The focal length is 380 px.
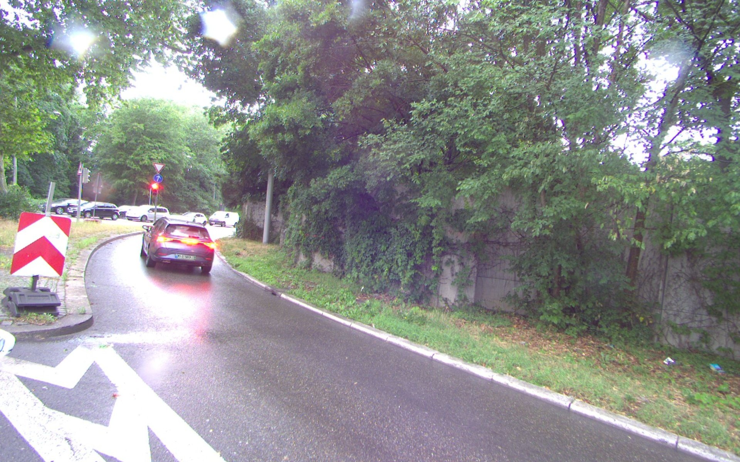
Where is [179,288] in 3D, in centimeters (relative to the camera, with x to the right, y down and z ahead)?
(-439, 103, 869)

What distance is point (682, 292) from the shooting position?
7318mm

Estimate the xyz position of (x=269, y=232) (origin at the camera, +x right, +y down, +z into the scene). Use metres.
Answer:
(-5.99, -0.50, 22.30)

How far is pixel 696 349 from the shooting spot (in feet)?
23.4

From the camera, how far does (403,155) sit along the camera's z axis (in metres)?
6.87

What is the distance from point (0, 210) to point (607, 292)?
920 inches

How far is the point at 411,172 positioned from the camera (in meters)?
7.04

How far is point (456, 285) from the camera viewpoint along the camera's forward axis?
9.27 metres

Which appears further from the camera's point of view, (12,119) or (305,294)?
(12,119)

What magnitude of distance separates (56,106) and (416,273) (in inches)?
2193

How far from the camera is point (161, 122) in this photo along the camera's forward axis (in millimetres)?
54057

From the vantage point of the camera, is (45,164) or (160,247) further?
(45,164)

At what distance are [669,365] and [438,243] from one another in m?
4.27

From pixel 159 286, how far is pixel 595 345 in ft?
29.3

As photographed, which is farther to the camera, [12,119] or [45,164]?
[45,164]

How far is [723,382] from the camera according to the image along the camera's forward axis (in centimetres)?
552

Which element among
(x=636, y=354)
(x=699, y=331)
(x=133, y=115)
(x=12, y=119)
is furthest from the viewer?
(x=133, y=115)

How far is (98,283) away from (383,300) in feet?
19.6

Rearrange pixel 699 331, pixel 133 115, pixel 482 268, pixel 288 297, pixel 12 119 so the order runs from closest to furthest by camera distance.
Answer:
pixel 699 331 < pixel 288 297 < pixel 482 268 < pixel 12 119 < pixel 133 115

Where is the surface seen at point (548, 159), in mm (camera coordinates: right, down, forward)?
(2341, -1035, 5032)

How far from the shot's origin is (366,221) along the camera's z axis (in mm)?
10314

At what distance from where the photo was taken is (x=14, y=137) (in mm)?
17589

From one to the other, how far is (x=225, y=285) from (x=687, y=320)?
10.4 metres
